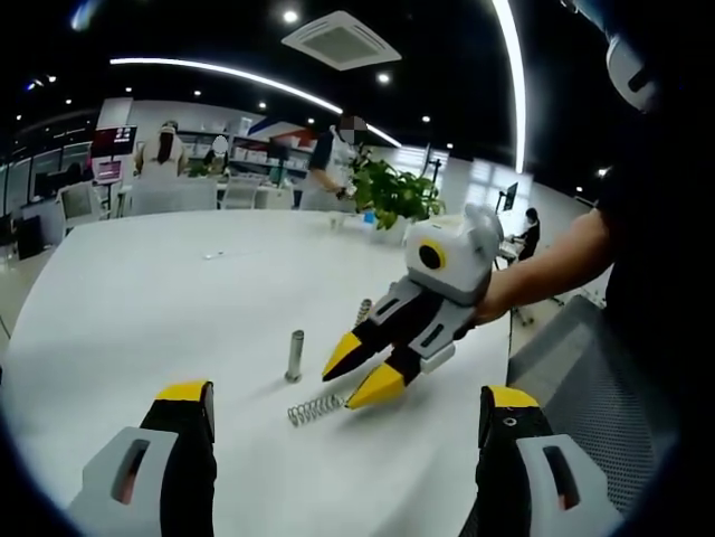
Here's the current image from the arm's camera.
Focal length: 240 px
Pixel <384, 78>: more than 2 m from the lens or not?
Yes

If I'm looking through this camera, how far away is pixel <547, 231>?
3.43 m

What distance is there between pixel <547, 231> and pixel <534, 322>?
2.12 m

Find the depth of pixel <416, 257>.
0.20 m

